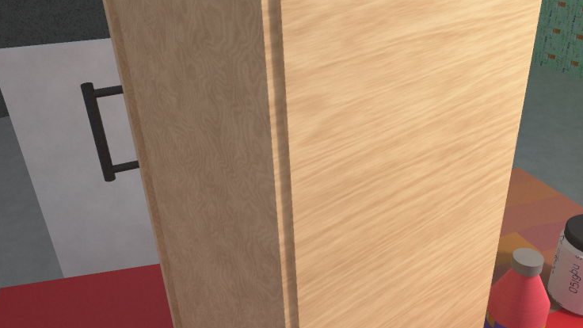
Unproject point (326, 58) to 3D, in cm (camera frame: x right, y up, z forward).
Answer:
(1.8, 5.5, 28.6)

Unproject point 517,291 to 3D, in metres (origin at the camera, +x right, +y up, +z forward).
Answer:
(0.233, -0.131, 0.561)

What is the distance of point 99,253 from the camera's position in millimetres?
1190

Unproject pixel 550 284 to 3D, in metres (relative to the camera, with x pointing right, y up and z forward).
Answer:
(0.360, -0.168, 0.755)

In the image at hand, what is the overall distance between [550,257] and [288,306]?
0.633m

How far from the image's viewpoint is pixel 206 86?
32.6 cm

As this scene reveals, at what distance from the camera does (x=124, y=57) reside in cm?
41.8

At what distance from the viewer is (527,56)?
1.358 ft

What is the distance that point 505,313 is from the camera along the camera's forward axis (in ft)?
1.863

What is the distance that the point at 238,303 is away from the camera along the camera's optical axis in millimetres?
406

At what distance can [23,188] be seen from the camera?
2538 mm

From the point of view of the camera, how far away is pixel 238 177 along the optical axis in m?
0.334

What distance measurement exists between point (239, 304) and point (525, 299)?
320 mm

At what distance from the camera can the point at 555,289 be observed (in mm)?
742
